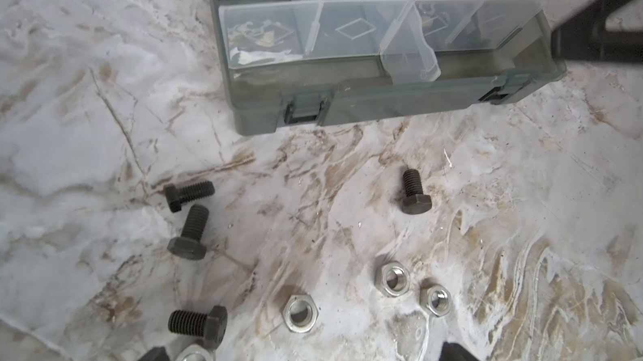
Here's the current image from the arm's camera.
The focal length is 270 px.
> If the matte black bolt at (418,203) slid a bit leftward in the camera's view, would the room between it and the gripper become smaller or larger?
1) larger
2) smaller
2
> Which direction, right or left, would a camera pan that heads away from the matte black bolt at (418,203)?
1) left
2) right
1
